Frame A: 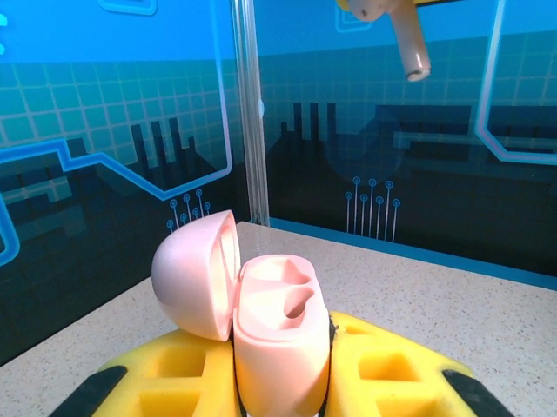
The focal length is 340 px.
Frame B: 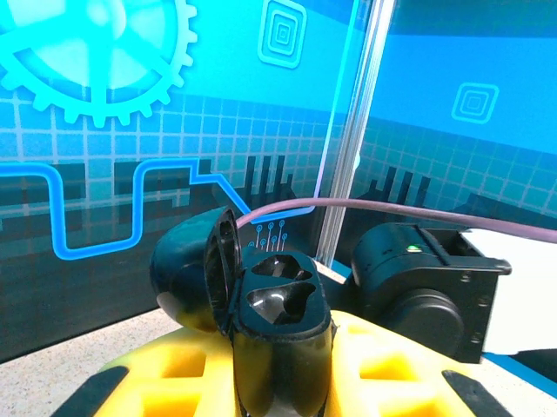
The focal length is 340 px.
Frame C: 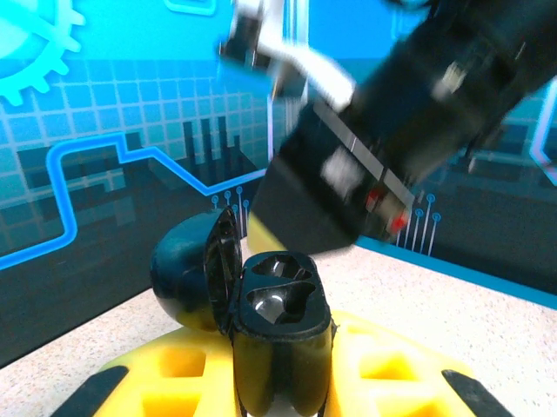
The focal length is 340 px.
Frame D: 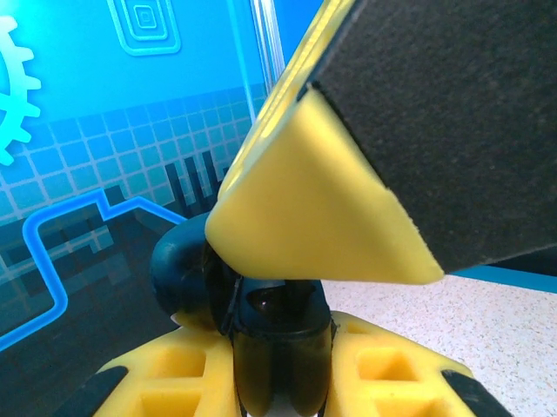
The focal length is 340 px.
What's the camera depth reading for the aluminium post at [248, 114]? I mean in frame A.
83.5cm
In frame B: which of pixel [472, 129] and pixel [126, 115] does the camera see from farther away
pixel [472, 129]
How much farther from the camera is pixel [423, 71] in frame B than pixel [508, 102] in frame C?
62.0cm
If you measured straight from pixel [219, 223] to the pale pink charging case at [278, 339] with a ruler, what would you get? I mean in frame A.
3.1cm
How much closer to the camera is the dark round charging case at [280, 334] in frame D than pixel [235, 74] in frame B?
54.1cm
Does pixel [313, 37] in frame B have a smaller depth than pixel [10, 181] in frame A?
no
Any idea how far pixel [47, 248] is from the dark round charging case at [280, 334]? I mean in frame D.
51.3cm
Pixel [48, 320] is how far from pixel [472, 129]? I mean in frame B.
84.8cm
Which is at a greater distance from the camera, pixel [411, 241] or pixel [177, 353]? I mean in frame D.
pixel [177, 353]
